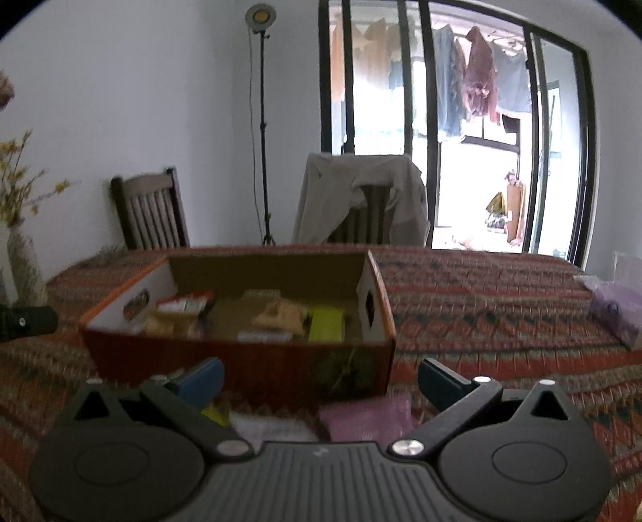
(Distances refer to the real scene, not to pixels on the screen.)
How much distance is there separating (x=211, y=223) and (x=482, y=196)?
322.9 centimetres

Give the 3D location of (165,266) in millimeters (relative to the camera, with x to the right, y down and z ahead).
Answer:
(-255, -40, 438)

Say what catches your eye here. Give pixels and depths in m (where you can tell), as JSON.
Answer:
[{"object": "lamp stand", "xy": [263, 133], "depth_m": 1.561}, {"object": "chip bag", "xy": [281, 313], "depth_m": 0.354}, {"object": "pink packet", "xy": [363, 418], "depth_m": 0.216}, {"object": "beige jacket", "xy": [361, 201], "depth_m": 1.160}, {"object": "purple bag", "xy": [618, 311]}, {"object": "white packet", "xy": [269, 428]}]

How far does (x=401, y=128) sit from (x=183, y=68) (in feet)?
4.76

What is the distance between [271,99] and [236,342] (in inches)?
75.36

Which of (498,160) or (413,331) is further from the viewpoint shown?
(498,160)

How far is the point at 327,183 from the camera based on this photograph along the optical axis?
3.816ft

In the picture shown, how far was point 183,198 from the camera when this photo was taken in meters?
1.26

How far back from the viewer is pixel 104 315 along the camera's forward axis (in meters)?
0.29

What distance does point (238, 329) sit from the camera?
37.9 centimetres

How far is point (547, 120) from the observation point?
60.27 inches

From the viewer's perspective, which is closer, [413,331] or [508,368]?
[508,368]

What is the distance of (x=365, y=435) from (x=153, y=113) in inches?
51.32

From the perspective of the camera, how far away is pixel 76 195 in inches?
24.51

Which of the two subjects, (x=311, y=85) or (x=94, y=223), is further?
(x=311, y=85)

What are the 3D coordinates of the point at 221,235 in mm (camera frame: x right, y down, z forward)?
(-613, -335, 1737)

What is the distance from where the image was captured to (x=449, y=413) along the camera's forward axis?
0.226ft

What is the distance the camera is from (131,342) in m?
0.24
